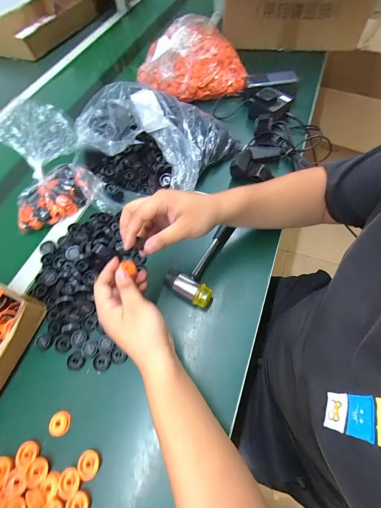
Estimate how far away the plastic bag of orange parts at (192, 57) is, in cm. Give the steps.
Edges: (137, 73), (247, 73)
Physical size ≈ 30.0 cm
Size in the image = 247 − 137 = 110 px
Focal length ≈ 240 px
Distance from the camera = focal length × physical size ÷ size in the image = 240 × 30.0 ÷ 110 = 65.5 cm
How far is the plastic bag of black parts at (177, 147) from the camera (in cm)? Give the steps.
Edges: (78, 145), (238, 145)
Physical size ≈ 33.0 cm
Size in the image = 238 − 78 = 160 px
Distance from the camera = focal length × physical size ÷ size in the image = 240 × 33.0 ÷ 160 = 49.5 cm
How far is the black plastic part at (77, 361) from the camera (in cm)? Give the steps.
Edges: (76, 350), (76, 371)
Physical size ≈ 3.1 cm
Size in the image = 371 − 350 = 21 px
Distance from the camera = focal length × physical size ÷ size in the image = 240 × 3.1 ÷ 21 = 35.4 cm
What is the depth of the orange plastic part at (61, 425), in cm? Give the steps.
Edges: (59, 410), (59, 437)
Physical size ≈ 3.6 cm
Size in the image = 437 − 410 = 27 px
Distance from the camera = focal length × physical size ÷ size in the image = 240 × 3.6 ÷ 27 = 32.0 cm
